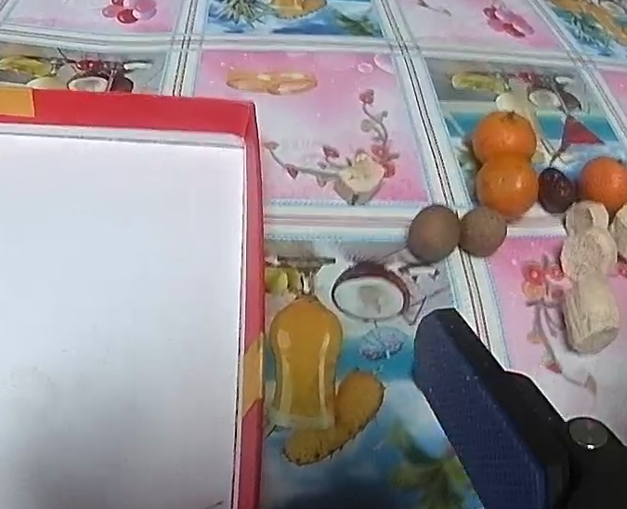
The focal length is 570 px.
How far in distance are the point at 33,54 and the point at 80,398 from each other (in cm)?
24.5

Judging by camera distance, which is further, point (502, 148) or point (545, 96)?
point (545, 96)

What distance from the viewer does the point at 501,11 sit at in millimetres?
423

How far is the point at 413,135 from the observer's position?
1.040 ft

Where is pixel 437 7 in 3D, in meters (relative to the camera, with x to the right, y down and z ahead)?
(0.104, -0.187, 0.416)

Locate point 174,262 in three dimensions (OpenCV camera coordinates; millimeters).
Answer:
(-59, 4, 240)

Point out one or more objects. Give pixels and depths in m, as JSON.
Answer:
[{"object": "red tray", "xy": [253, 266], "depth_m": 0.222}, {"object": "oranges", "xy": [505, 137], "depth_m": 0.284}]

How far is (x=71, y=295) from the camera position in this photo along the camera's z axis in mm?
220

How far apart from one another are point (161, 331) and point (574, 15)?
433 mm

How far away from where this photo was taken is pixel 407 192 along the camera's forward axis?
0.289 m

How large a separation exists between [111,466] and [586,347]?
0.197 meters

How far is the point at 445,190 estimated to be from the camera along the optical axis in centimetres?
29.3

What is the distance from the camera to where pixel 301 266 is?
0.836 feet

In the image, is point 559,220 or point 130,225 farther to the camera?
point 559,220

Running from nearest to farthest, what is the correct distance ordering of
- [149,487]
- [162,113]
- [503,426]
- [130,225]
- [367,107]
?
[503,426]
[149,487]
[130,225]
[162,113]
[367,107]

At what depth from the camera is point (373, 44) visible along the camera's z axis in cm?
36.8

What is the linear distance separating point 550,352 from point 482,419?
0.166 m

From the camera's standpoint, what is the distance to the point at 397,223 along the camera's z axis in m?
0.275
